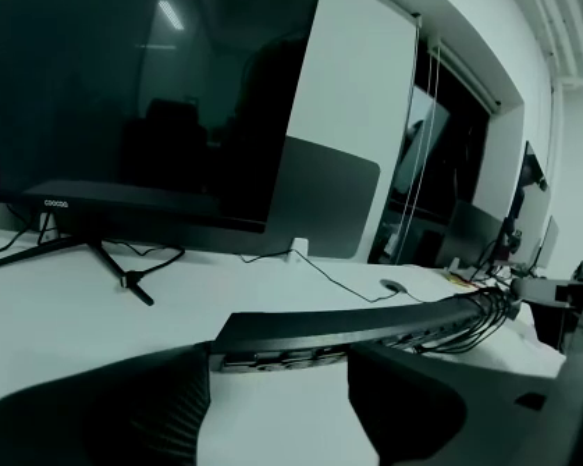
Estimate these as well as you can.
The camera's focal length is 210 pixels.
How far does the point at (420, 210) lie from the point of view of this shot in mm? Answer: 1046 mm.
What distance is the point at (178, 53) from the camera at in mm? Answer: 187 mm.
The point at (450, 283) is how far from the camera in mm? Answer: 565 mm.
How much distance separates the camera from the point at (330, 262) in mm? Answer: 518 mm.
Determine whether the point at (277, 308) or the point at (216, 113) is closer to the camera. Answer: The point at (216, 113).
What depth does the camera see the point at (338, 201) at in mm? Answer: 453 mm.
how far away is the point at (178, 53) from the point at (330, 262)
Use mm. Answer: 495 mm.
